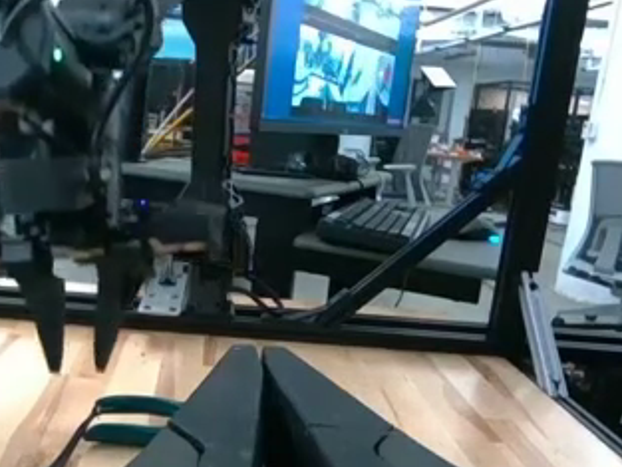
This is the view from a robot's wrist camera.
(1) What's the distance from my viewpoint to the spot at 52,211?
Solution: 37.5 centimetres
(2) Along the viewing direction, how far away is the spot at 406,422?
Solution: 51.4 centimetres
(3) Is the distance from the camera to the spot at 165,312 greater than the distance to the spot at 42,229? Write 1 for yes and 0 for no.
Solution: 1
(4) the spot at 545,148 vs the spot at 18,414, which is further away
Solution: the spot at 545,148
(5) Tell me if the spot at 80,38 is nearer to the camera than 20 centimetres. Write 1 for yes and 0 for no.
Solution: 0
